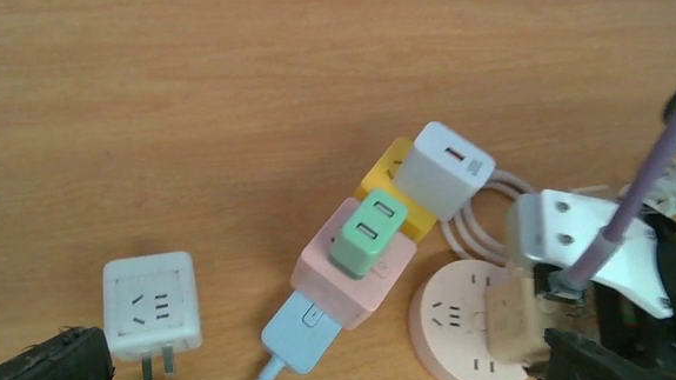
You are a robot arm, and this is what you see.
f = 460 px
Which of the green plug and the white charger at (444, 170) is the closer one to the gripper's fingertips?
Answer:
The green plug.
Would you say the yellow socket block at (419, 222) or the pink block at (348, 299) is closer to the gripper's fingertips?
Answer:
The pink block.
